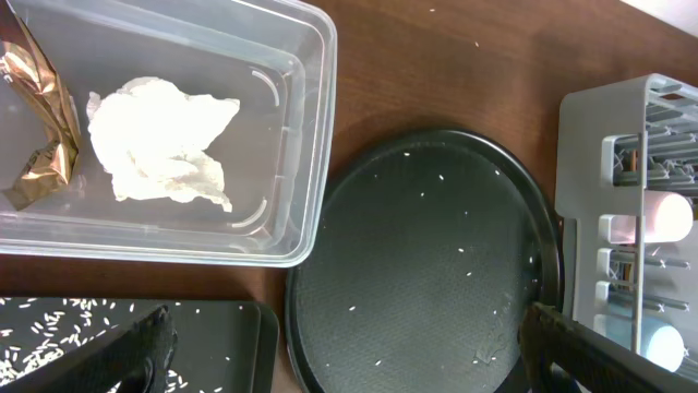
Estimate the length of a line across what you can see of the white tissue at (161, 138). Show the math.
Physical size ~ 9.3 cm
Edge pixels: (155, 198), (167, 81)
Size in the image = sqrt((167 - 155)**2 + (198 - 81)**2) = 118 px
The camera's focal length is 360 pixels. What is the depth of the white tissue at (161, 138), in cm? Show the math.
Depth = focal length * physical size / size in the image = 360 * 9.3 / 118 = 28.4 cm
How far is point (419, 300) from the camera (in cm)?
39.7
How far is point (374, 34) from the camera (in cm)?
38.9
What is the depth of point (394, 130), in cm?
39.4
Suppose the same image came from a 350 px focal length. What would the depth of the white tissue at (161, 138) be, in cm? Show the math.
Depth = focal length * physical size / size in the image = 350 * 9.3 / 118 = 27.6 cm
